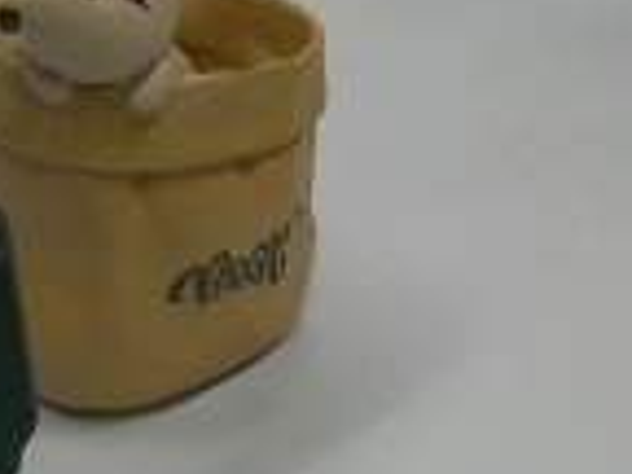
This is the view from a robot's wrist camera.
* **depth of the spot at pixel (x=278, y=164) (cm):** 21
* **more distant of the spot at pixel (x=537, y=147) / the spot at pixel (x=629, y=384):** spot at pixel (x=537, y=147)
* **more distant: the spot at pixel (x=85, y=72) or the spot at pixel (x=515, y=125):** spot at pixel (x=515, y=125)
